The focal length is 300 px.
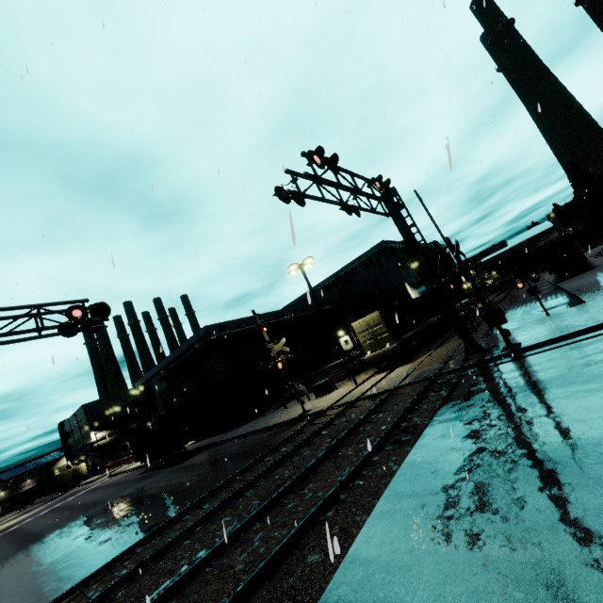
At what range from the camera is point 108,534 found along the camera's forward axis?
13141 mm

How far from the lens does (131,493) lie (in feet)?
70.4

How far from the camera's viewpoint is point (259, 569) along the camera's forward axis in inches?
200

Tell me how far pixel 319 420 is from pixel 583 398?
11564 millimetres

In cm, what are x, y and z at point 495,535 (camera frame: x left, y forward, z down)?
(-260, 405, 315)

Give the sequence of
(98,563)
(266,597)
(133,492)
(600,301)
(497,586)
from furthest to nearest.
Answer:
(133,492)
(600,301)
(98,563)
(266,597)
(497,586)

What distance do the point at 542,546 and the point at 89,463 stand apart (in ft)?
292

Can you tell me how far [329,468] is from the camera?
8.80 m

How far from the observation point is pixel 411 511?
5.36 meters

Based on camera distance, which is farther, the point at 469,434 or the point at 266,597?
the point at 469,434

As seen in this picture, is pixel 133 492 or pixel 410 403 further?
pixel 133 492

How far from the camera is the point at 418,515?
5141 mm

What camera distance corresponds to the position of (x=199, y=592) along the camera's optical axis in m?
5.64

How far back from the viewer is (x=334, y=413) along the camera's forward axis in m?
16.0

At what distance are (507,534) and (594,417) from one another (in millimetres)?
3305

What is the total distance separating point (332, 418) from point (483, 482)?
362 inches

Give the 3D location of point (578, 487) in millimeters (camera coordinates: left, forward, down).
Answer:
(-3865, 4199, 2592)

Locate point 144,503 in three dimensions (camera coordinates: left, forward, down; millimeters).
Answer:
(8358, 16062, 10767)

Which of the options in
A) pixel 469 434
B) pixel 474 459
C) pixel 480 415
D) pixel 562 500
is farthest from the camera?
pixel 480 415

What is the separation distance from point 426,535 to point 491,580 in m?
1.24

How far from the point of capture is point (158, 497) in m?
16.1

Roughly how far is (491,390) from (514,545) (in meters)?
6.43

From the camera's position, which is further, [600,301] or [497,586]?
[600,301]
